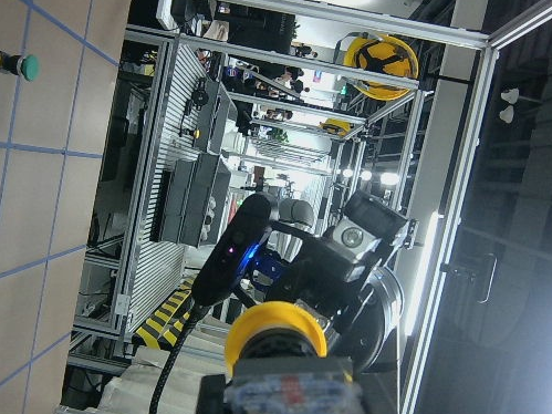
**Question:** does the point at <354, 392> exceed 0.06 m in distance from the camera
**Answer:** yes

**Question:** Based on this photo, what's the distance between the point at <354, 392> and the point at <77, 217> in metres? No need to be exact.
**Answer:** 1.14 m

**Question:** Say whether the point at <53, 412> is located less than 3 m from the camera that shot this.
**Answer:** yes

